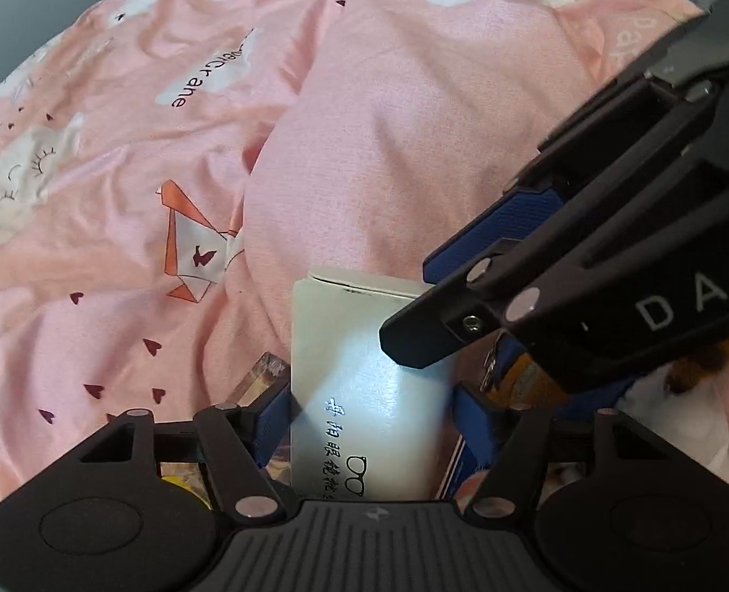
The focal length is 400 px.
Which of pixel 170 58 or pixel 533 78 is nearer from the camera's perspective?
pixel 533 78

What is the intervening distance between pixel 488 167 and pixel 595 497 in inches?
5.96

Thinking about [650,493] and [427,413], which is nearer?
[650,493]

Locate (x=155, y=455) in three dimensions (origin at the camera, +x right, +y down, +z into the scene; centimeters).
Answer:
(-4.6, 3.5, 7.6)

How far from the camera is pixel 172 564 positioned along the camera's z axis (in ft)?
0.14

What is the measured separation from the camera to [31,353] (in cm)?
22.2

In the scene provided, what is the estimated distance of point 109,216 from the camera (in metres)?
0.29

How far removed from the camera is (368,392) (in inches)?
4.71

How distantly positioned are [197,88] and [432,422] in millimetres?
407

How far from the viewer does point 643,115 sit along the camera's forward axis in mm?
83

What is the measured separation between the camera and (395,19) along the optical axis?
0.711 ft

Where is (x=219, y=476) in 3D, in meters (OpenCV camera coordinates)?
(-0.027, 0.034, 0.067)

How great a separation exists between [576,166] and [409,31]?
0.529ft

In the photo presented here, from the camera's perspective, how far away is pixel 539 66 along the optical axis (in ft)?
0.59

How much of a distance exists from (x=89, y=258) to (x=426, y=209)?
0.27 m

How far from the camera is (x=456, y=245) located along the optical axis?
0.14 m

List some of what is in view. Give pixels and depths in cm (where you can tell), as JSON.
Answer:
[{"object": "printed picture tin", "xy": [262, 377]}, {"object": "pink duvet", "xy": [157, 159], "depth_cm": 30.7}, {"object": "white box", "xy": [369, 392], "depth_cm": 11.9}]

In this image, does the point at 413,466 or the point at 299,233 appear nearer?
the point at 413,466
